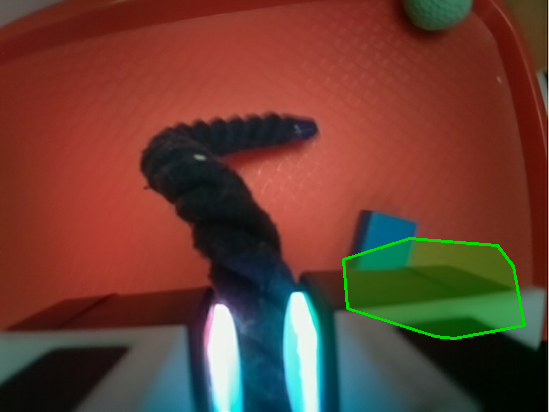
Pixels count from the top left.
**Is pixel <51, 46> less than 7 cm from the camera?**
No.

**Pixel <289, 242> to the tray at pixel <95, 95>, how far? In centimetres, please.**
Around 14.2 cm.

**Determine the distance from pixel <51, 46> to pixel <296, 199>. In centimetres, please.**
Around 17.4 cm.

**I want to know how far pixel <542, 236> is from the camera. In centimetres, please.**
Around 16.9 cm.

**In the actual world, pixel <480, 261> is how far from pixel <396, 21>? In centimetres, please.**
Around 16.2 cm.

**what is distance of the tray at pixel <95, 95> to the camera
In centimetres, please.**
Around 15.9 cm.

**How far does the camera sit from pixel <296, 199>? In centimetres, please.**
Around 16.5 cm.

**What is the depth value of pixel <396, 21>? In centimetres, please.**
Around 16.7 cm.

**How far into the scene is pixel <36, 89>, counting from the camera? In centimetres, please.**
Around 15.7 cm.

